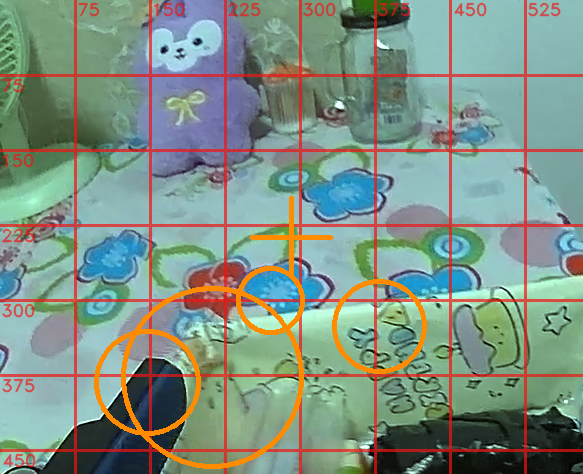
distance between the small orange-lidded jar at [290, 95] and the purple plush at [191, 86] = 116 mm.
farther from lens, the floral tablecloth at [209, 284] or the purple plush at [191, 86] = The purple plush.
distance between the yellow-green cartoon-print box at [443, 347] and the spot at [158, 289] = 271 mm.
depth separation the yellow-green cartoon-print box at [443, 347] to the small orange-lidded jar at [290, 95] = 390 mm.
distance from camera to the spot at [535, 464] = 193 mm.
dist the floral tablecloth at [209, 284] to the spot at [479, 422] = 259 mm.
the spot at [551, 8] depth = 621 mm.
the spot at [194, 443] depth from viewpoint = 205 mm.
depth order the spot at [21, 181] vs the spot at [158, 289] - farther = The spot at [21, 181].
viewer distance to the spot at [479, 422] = 221 mm.
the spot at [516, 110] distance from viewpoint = 702 mm.
